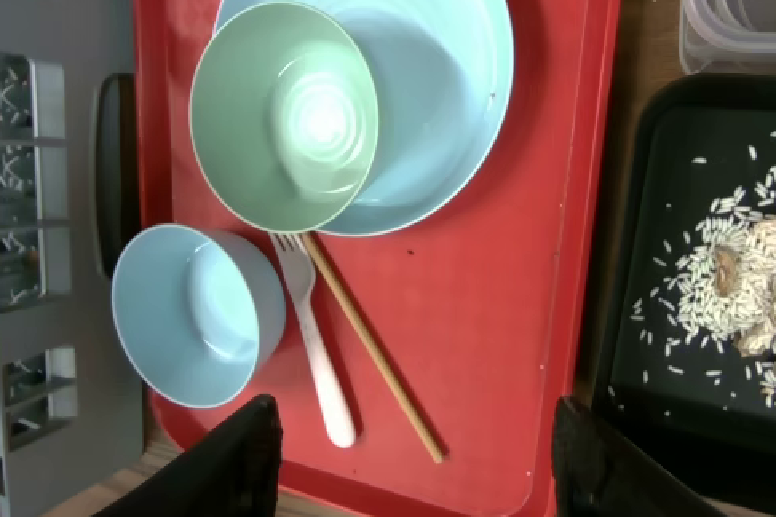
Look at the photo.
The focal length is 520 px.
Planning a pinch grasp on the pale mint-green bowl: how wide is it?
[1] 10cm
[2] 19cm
1

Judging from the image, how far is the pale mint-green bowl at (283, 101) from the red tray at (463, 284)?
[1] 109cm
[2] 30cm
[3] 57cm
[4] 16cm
4

